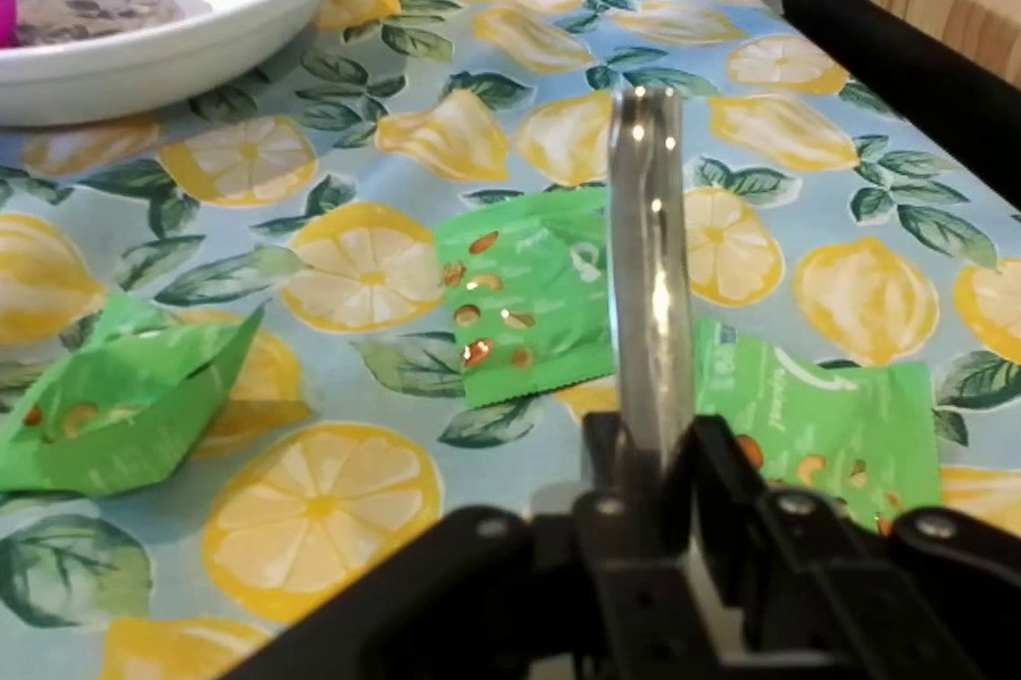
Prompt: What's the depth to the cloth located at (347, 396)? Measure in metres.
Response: 0.316m.

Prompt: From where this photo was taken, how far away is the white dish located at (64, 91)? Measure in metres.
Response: 0.369m.

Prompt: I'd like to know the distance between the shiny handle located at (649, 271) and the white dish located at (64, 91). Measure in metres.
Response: 0.322m.

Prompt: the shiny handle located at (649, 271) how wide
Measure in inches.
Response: 0.6in.

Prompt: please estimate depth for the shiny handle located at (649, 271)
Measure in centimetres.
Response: 16.3cm.

